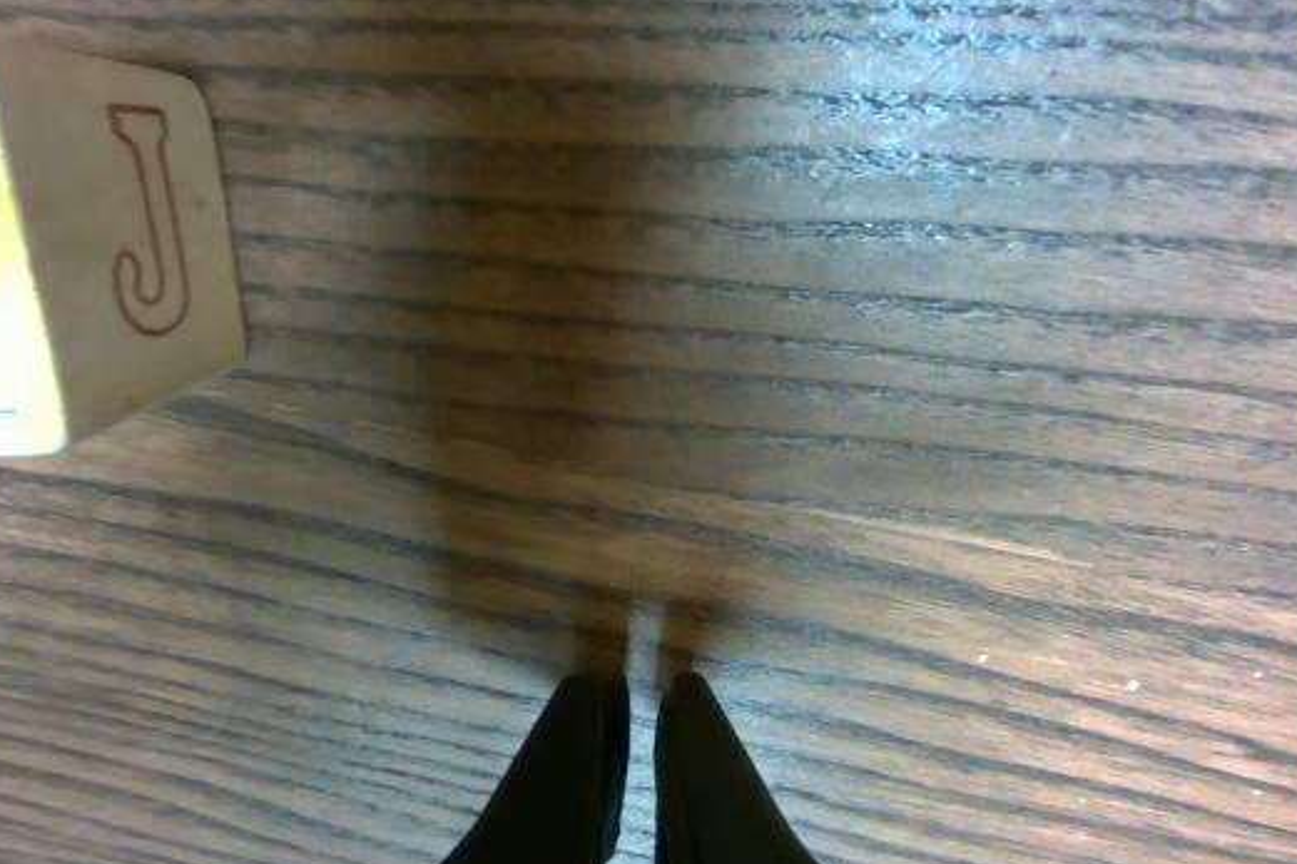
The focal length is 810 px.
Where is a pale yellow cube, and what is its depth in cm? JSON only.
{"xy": [26, 290], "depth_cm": 5.8}
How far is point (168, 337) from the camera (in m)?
0.075
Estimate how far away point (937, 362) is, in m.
0.087
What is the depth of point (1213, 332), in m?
0.085
